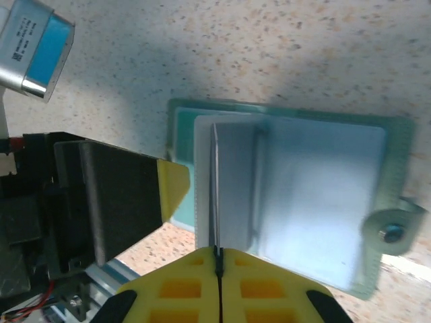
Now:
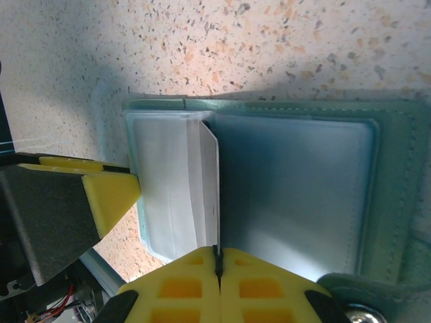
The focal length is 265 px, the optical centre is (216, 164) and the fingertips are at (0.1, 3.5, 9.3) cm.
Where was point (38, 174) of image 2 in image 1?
[120, 152]
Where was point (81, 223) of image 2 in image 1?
[149, 204]
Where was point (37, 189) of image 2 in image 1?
[117, 166]
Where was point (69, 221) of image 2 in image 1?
[139, 201]
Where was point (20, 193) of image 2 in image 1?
[102, 167]
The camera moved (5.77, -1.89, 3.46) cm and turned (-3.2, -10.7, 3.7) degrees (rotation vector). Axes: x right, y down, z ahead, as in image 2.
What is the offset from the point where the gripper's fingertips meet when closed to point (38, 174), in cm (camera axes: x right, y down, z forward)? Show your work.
In image 1: (120, 152)
Lens distortion: small
Without the rotation = (120, 152) rotated by (3.2, 10.7, -3.7) degrees = (172, 142)
Parallax in x = 172 - 38 = 134 px
Pixels from centre = 172 - 216 = -44 px
Depth = (focal length * move right - pixels from centre * move ahead) / parallax = (265 * 5.77 - (-44) * 3.46) / 134 = (1529.05 - (-152.24)) / 134 = 1681.29 / 134 = 12.5 cm
Right of the camera = (x - centre x) * depth / focal length = (38 - 216) * 12.5 / 265 = -8.4 cm
Down from the camera = (y - centre y) * depth / focal length = (174 - 164) * 12.5 / 265 = 0.5 cm
Offset = (right, down, depth) - fingertips = (-8.4, 0.5, 12.5) - (0.1, 3.5, 9.3) = (-8.5, -3.0, 3.2) cm
Would the fingertips close on that exact spot? no
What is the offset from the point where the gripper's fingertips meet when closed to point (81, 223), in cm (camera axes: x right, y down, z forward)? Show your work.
In image 1: (149, 204)
Lens distortion: small
Without the rotation = (149, 204) rotated by (3.2, 10.7, -3.7) degrees = (202, 191)
Parallax in x = 202 - 81 = 121 px
Pixels from centre = 202 - 216 = -14 px
Depth = (focal length * move right - pixels from centre * move ahead) / parallax = (265 * 5.77 - (-14) * 3.46) / 121 = (1529.05 - (-48.44)) / 121 = 1577.49 / 121 = 13.0 cm
Right of the camera ≈ -6.7 cm
Down from the camera ≈ 3.0 cm
Offset = (right, down, depth) - fingertips = (-6.7, 3.0, 13.0) - (0.1, 3.5, 9.3) = (-6.8, -0.5, 3.7) cm
Would the fingertips close on that exact spot? no
